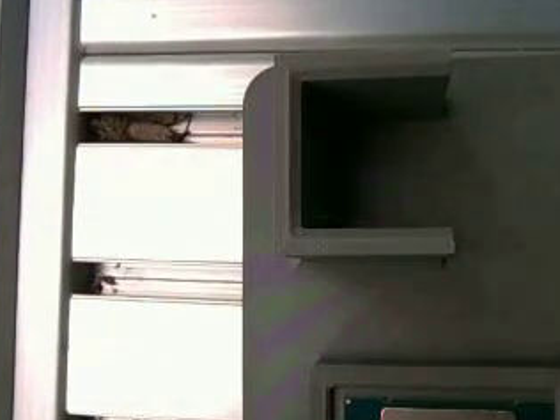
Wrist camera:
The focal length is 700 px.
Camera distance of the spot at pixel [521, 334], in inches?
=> 5.9 in
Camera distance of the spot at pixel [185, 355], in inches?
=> 7.0 in
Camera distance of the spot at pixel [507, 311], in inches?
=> 6.0 in
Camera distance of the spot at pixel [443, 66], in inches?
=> 5.1 in
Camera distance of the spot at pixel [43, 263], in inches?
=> 7.3 in
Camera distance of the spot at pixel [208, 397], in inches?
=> 6.9 in
